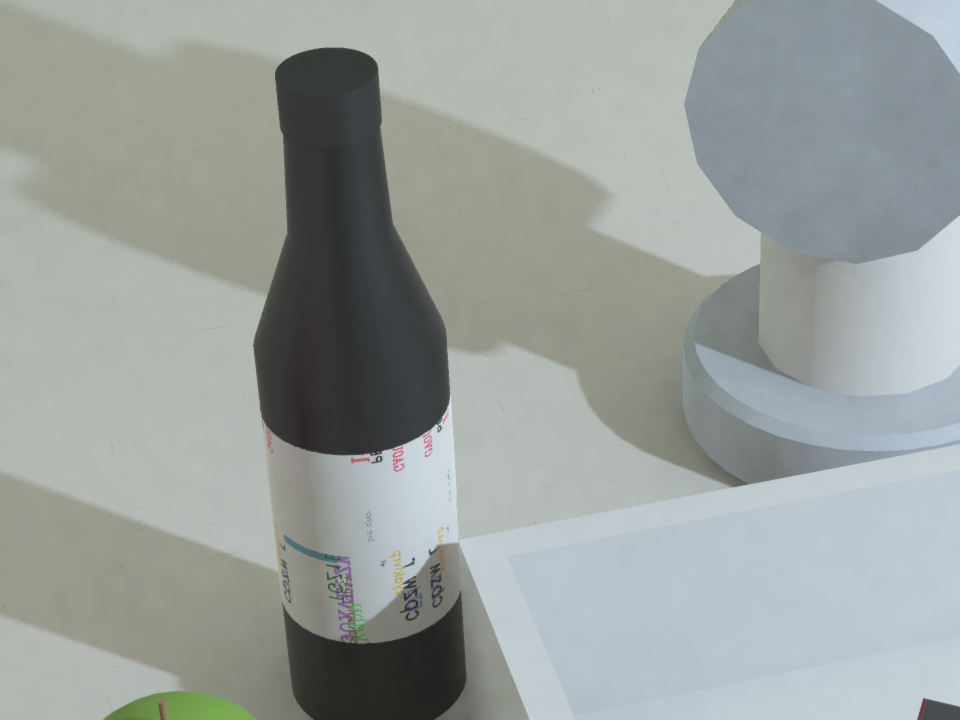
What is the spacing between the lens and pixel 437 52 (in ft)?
4.093

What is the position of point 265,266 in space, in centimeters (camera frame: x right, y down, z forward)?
(-9.2, -4.0, 109.1)

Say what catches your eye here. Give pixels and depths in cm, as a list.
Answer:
- bottle (356, 419): 77.2 cm

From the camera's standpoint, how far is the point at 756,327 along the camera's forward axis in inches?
38.28

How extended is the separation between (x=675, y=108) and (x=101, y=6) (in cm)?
31.4

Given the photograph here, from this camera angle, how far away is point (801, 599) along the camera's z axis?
84.1cm

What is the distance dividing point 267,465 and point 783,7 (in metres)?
0.226

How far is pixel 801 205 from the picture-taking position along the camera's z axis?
877 mm

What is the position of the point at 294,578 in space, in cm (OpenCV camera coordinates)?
(-6.0, 7.0, 82.0)

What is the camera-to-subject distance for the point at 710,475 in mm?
954

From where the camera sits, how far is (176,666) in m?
0.878

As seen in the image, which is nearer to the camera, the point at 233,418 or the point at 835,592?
the point at 835,592

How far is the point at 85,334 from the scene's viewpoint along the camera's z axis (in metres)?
1.053

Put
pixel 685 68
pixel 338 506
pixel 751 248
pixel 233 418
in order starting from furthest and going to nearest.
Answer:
pixel 685 68 > pixel 751 248 > pixel 233 418 > pixel 338 506

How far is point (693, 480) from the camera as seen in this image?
952 mm

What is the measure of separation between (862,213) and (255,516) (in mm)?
251

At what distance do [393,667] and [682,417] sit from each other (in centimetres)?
20.5

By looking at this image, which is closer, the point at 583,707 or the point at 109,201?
the point at 583,707
